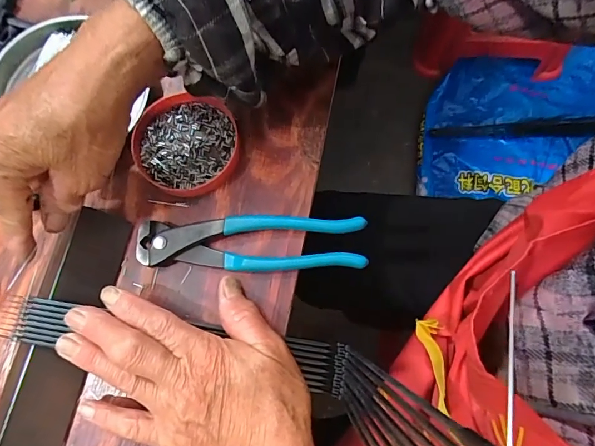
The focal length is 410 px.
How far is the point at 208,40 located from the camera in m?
0.21

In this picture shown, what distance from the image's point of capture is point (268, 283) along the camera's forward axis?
11.70 inches

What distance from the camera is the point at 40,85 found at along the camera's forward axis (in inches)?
8.25

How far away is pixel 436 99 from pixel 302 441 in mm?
1054

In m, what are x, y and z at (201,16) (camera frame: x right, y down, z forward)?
(-0.048, -0.102, 0.201)

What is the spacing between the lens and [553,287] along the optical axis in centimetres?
19.0

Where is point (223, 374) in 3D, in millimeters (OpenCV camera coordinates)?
(-45, 92, 246)

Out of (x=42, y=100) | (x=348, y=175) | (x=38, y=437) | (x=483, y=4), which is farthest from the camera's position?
(x=348, y=175)

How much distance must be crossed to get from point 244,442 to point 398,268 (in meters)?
0.25

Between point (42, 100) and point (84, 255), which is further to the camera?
point (84, 255)

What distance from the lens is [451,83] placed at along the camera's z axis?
43.47 inches

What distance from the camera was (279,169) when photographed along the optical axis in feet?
1.05

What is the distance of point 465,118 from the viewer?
3.645 feet

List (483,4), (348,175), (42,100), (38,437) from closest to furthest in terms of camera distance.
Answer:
(42,100) < (483,4) < (38,437) < (348,175)

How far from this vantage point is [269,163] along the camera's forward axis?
0.32m

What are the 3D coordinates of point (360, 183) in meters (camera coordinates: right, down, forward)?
(0.165, -0.104, 1.071)

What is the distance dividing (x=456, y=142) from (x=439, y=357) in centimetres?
87.5

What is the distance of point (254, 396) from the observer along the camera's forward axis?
9.53 inches

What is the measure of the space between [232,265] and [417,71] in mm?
1007

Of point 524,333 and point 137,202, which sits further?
point 137,202

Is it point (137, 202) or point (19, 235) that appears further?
point (137, 202)

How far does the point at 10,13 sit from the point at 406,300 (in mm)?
465
